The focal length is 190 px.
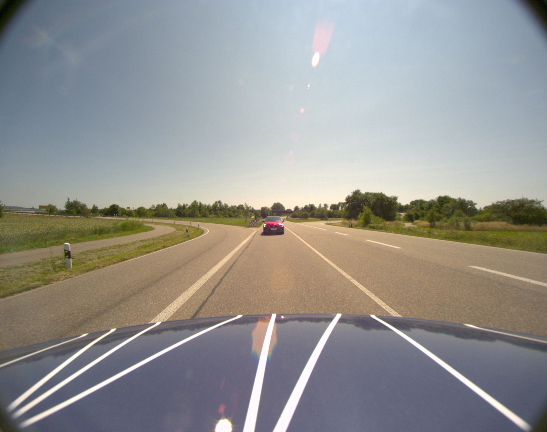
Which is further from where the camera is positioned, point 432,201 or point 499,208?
point 432,201

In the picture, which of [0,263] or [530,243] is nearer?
[0,263]

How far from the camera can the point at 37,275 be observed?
6687 mm

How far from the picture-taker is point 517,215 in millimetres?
41246

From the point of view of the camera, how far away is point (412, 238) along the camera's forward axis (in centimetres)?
1206

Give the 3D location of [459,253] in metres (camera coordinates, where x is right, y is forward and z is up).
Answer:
(7.39, 7.68, -1.40)

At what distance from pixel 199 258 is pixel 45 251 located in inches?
368

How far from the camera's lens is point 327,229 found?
68.4ft

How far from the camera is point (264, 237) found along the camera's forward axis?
1511 centimetres

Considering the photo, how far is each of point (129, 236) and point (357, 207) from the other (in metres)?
45.5

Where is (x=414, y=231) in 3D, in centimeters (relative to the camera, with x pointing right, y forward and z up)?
(1509, 2073, -138)

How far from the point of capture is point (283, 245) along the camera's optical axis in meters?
10.8

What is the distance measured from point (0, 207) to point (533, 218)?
130 m

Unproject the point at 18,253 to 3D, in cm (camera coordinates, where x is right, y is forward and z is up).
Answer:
(-1283, 961, -174)

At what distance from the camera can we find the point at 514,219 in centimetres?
4203

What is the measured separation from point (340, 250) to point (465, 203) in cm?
8803

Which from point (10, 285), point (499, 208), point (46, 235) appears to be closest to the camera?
point (10, 285)

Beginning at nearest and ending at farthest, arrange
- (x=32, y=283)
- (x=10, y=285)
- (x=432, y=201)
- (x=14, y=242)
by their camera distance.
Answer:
(x=32, y=283) → (x=10, y=285) → (x=14, y=242) → (x=432, y=201)

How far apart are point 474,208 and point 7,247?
335 feet

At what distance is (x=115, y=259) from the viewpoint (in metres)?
8.55

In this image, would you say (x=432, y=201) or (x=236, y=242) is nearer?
(x=236, y=242)

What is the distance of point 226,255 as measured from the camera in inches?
342

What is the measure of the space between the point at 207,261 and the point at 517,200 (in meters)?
64.5
